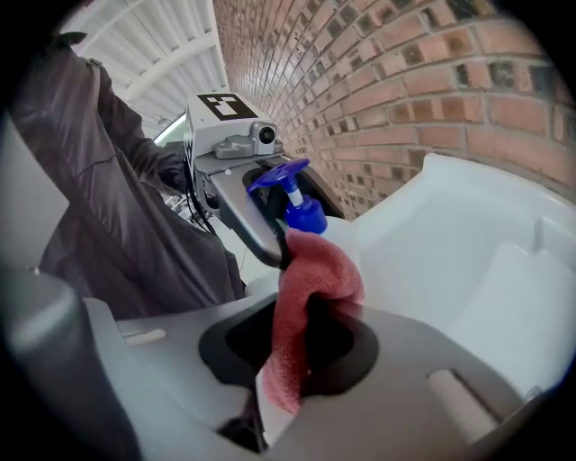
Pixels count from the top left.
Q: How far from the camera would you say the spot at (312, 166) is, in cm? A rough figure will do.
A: around 96cm
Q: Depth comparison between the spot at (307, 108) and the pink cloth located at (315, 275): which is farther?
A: the spot at (307, 108)
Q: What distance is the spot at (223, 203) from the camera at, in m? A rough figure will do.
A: around 0.10m
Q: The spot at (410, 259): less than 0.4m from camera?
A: yes
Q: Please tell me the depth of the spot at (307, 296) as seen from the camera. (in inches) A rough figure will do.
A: around 3in
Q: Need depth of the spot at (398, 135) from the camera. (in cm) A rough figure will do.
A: around 28cm
